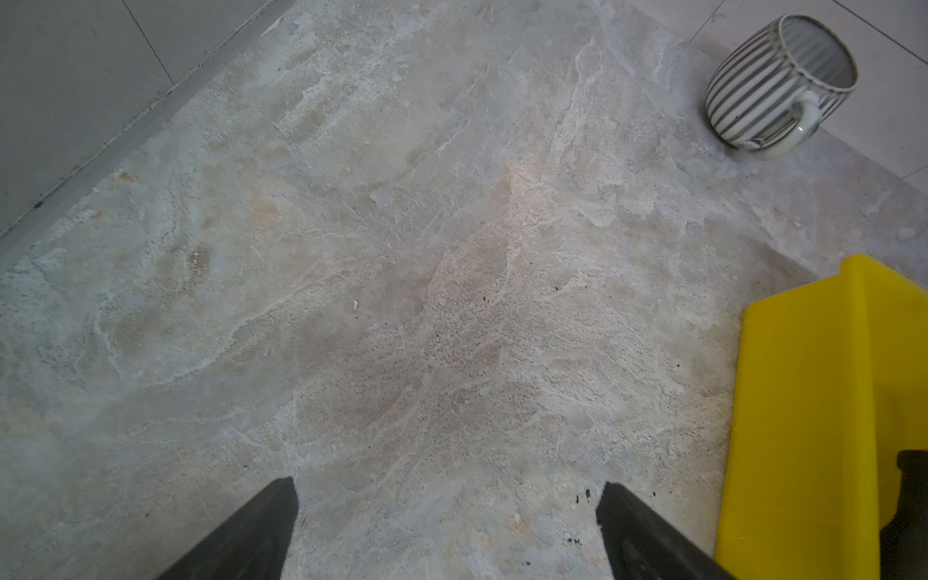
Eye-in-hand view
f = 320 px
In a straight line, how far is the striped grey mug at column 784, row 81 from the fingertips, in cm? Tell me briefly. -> About 40.0 cm straight-line.
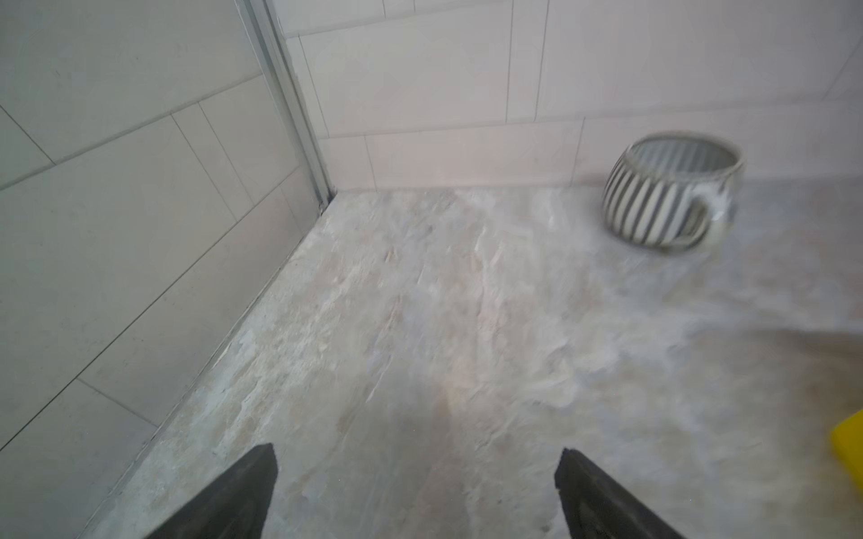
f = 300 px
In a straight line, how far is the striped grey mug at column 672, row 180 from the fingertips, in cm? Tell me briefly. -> About 29.0 cm straight-line.
